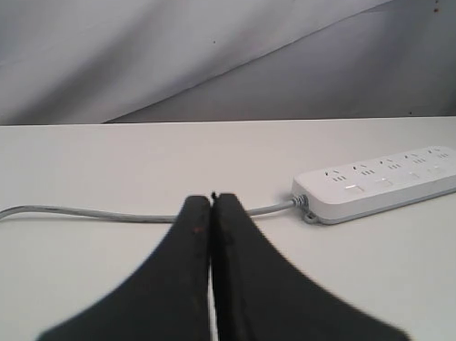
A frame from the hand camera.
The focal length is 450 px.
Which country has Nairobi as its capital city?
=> Nairobi is the capital of Kenya.
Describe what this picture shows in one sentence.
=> A white power strip with a grey cord lies on a pale flat surface in front of a grey backdrop, with a dark gripper in the foreground.
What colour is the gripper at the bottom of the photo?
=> The gripper is black.
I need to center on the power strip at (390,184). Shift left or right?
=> right
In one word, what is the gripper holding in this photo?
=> Nothing
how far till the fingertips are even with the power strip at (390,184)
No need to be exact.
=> 36cm
